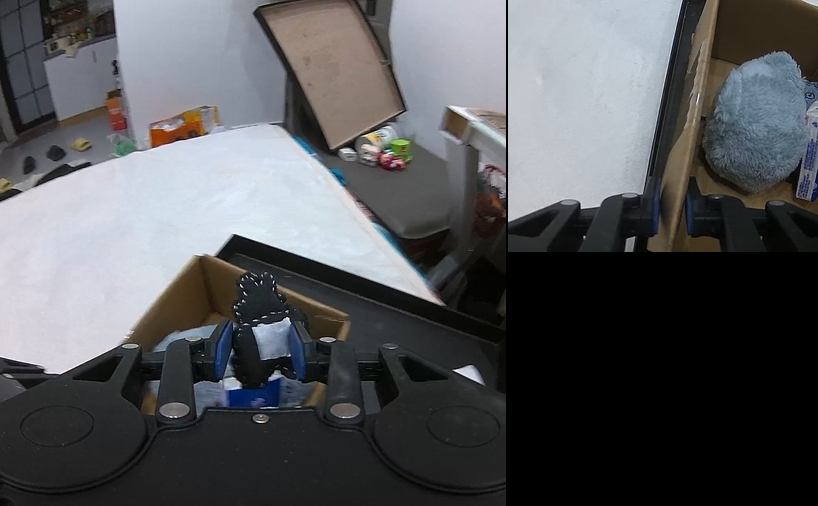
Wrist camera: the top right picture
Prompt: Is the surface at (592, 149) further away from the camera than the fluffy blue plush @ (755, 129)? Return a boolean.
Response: true

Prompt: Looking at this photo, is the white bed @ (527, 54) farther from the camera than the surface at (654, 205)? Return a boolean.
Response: true

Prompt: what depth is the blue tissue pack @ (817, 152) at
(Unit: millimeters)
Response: About 175 millimeters from the camera.

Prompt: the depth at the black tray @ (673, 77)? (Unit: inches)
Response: 10.1 inches or so.

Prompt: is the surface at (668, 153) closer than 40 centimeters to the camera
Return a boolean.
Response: true

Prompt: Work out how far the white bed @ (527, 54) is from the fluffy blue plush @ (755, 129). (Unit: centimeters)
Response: Approximately 23.6 centimeters.

